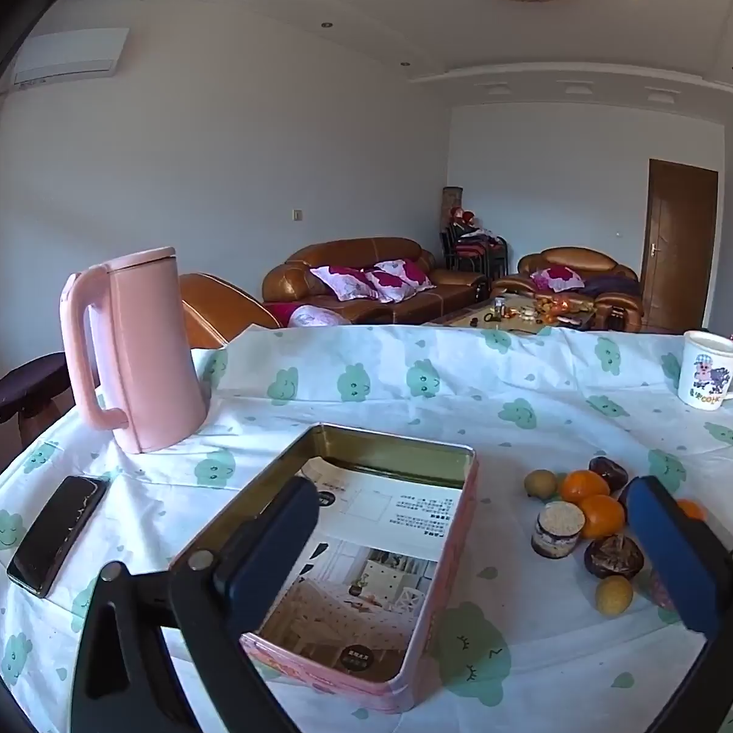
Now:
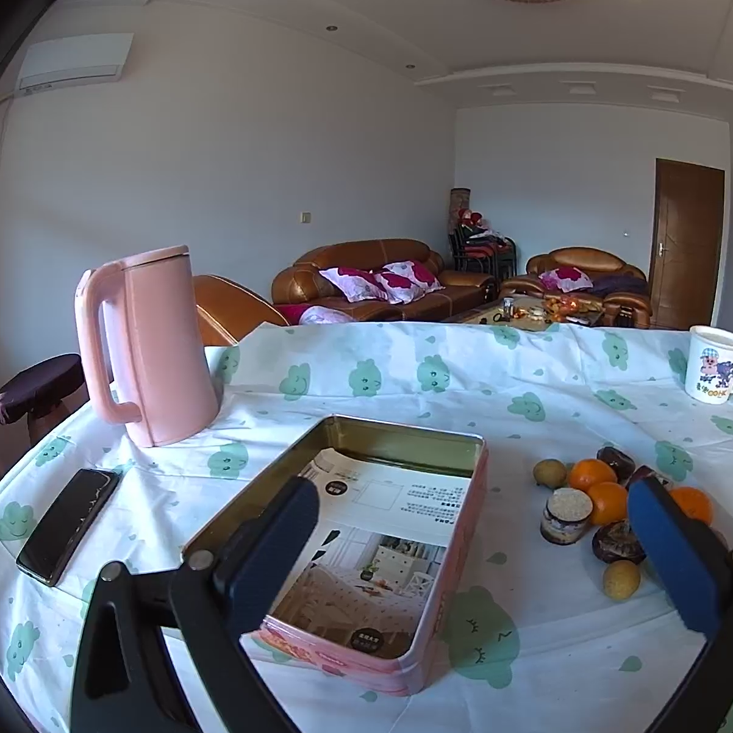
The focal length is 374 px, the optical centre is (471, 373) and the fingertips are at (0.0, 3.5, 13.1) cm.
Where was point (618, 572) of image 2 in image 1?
[611, 587]
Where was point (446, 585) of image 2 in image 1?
[436, 602]
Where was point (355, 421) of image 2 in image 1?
[342, 430]
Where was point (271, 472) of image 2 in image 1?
[259, 481]
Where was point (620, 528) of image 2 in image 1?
[613, 543]
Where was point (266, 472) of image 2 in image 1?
[255, 481]
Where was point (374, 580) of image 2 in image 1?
[363, 595]
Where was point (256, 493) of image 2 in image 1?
[245, 502]
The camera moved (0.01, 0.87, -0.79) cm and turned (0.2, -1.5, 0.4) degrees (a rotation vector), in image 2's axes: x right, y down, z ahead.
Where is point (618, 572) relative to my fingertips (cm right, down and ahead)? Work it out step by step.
Match in image 1: (611, 587)
Lens distortion: too large to triangulate
Depth ≈ 19.7 cm
Right of the camera ≈ 9.2 cm
Down from the camera ≈ 12.5 cm
From the fingertips = (right, down, depth) − fingertips = (9.2, 12.5, 19.7) − (0.0, 3.5, 13.1) = (9.2, 9.0, 6.6) cm
Would closing now pinch that exact spot? no
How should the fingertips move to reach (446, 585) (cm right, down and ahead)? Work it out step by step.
Match in image 1: (436, 602)
Lens distortion: too large to triangulate
Depth ≈ 17.5 cm
Right of the camera ≈ -1.4 cm
Down from the camera ≈ 11.2 cm
From the fingertips = (right, down, depth) − fingertips = (-1.4, 11.2, 17.5) − (0.0, 3.5, 13.1) = (-1.4, 7.7, 4.4) cm
Would closing now pinch that exact spot? no
